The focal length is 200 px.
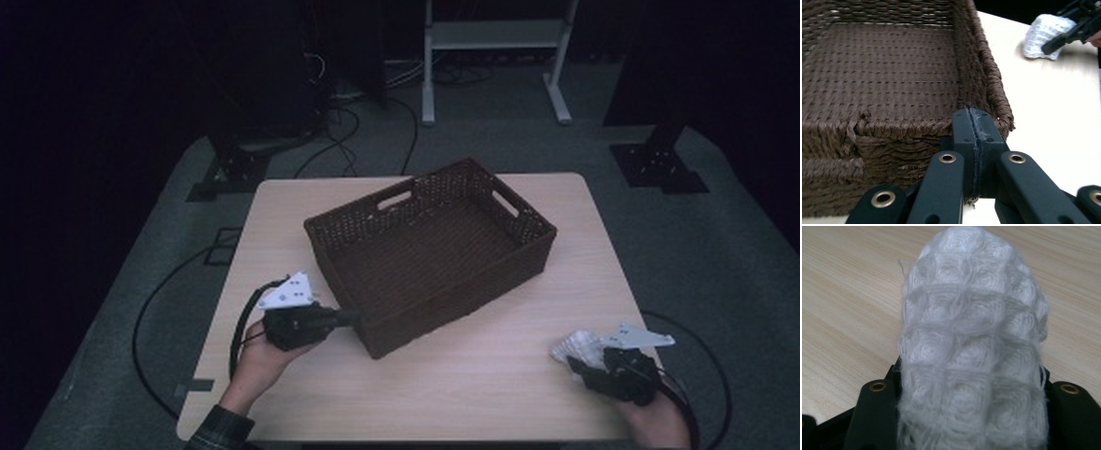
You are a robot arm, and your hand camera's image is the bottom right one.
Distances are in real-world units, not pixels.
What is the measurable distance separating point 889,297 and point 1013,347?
10.5 centimetres

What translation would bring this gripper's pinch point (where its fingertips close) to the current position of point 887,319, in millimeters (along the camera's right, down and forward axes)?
(-46, -19, 23)

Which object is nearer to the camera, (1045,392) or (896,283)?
(1045,392)

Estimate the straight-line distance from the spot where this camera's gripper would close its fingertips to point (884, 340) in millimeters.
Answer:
49

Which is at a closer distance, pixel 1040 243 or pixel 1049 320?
pixel 1049 320

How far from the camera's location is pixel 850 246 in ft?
0.537

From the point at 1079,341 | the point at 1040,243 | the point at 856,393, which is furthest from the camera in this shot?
the point at 1040,243

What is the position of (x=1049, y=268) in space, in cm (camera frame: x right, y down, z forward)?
(7.8, -5.6, 16.6)

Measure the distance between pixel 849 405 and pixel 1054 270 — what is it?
0.176 meters

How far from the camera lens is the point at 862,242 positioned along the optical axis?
0.546 feet

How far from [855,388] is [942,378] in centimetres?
7.6

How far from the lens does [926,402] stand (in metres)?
0.061

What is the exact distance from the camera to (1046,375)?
0.079 meters

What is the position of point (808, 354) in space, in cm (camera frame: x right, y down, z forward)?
(-8.9, 1.0, 12.1)

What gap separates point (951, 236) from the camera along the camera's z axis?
0.076 meters

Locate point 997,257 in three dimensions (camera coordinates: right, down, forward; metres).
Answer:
(0.017, -0.029, 0.074)

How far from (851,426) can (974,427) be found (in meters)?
0.034

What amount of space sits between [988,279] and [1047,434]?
54 mm

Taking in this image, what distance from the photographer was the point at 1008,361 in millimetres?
65

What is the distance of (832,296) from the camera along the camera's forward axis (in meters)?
0.141

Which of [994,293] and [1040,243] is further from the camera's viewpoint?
[1040,243]

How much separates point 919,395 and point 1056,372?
0.326 feet

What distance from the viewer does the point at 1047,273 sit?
0.164 meters

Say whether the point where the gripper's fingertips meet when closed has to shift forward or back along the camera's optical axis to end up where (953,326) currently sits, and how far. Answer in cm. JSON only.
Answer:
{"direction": "back", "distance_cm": 4.6}

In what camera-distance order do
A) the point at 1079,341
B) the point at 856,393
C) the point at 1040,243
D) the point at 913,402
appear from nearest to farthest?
1. the point at 913,402
2. the point at 856,393
3. the point at 1079,341
4. the point at 1040,243

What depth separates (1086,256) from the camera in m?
0.175

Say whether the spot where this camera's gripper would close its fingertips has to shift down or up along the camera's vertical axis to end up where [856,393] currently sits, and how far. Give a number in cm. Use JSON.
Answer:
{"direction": "down", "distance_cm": 2.5}
